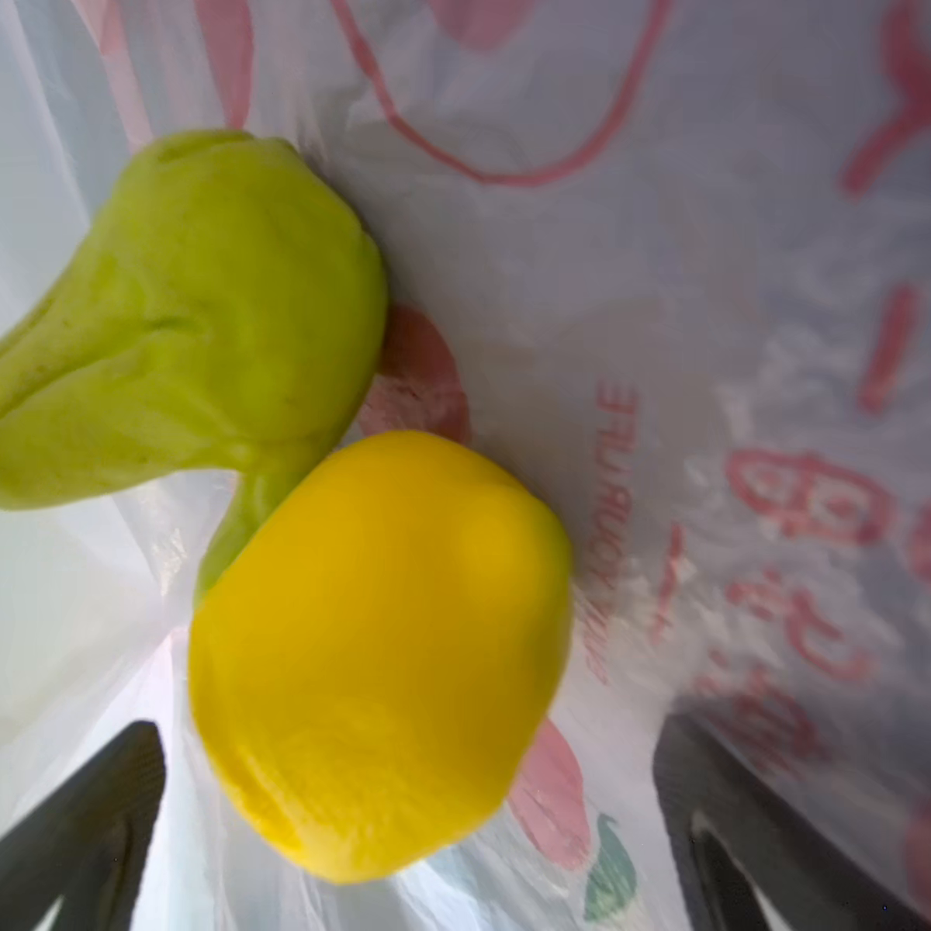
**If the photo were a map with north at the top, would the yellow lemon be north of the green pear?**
No

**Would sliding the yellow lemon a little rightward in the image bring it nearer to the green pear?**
No

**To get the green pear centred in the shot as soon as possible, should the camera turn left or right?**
Left

